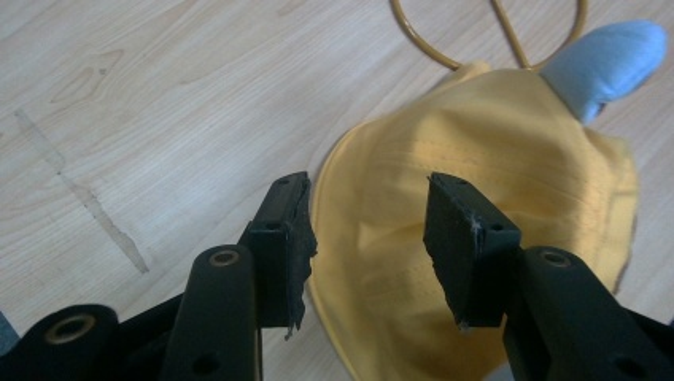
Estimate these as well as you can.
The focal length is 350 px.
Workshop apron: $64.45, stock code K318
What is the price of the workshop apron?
$64.45
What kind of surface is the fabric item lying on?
It is lying on a pale surface with a wood-grain pattern.
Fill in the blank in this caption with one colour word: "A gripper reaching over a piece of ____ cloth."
Yellow
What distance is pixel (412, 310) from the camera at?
Approximately 16.0 cm.
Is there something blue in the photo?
Yes, a rounded light blue object is near the top right.
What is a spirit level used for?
A spirit level is used to check whether a surface is perfectly horizontal or vertical.
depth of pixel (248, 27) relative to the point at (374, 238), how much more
Approximately 7.4 cm.
